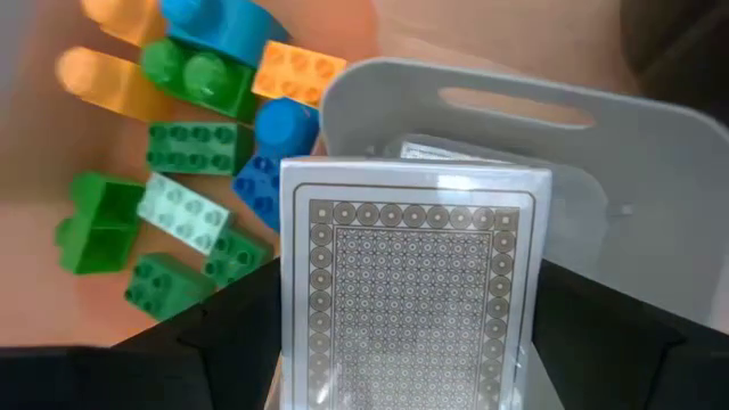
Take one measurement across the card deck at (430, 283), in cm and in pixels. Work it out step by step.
Real span ~ 6.3 cm
Endpoints: (281, 283), (537, 283)
Span in pixels = 537 - 281 = 256 px
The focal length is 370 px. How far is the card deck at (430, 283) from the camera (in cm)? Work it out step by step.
Depth = focal length * real span / span in pixels = 370 * 6.3 / 256 = 9.1 cm
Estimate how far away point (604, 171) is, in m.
0.159
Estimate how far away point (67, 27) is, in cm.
21.5
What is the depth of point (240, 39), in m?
0.201
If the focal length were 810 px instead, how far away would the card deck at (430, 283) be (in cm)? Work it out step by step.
Depth = focal length * real span / span in pixels = 810 * 6.3 / 256 = 19.9 cm
